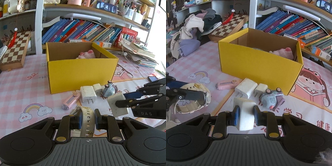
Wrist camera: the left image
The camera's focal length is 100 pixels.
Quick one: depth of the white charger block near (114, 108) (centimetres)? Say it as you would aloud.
twenty-one centimetres
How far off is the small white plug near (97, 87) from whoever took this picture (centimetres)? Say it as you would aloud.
thirty-two centimetres
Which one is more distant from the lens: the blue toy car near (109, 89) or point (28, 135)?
the blue toy car near (109, 89)
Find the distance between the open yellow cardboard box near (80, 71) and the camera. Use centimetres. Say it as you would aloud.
twenty-nine centimetres
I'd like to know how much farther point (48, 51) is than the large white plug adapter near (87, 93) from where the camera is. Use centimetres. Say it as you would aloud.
twelve centimetres
